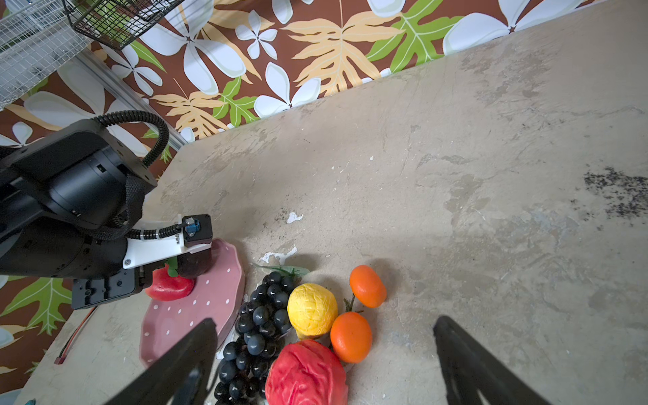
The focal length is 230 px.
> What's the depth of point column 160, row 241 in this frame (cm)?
26.5 cm
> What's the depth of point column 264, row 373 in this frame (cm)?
24.9 cm
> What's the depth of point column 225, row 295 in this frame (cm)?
35.0 cm
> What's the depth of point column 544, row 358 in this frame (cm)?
18.7 cm
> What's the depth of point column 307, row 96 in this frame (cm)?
61.8 cm
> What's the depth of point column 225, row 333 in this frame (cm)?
31.2 cm
